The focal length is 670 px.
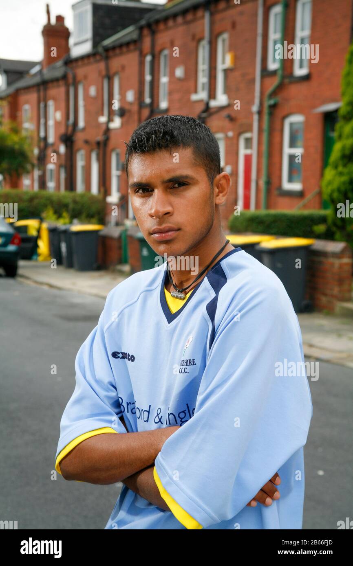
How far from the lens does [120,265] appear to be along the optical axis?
18688 millimetres

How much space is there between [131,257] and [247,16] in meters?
9.21

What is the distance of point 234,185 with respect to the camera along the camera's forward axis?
2164cm

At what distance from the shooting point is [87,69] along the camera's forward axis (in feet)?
107

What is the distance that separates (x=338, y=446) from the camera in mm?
5500

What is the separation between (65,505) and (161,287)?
298cm

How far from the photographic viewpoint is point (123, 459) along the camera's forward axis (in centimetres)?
177

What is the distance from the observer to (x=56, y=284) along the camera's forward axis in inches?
641

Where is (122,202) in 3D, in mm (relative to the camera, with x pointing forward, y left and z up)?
(27547, 2198, 3284)

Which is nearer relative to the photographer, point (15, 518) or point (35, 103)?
point (15, 518)

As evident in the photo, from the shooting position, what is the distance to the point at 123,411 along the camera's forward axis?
193 cm

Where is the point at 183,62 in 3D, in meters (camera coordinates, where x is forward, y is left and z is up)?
(24.31, -0.26, 8.00)

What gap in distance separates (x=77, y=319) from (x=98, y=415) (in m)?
9.72

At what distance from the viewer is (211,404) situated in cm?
157

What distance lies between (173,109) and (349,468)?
71.1 feet

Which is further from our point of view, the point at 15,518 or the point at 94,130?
the point at 94,130

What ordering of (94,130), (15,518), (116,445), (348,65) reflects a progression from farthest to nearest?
(94,130), (348,65), (15,518), (116,445)

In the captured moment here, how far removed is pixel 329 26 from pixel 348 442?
1452 centimetres

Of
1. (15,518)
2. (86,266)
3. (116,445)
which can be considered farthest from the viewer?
(86,266)

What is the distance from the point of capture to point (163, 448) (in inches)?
64.5

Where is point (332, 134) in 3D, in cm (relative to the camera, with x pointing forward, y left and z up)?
(1816, -421, 403)

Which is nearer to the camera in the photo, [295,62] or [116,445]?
[116,445]

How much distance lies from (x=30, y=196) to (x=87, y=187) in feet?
20.0
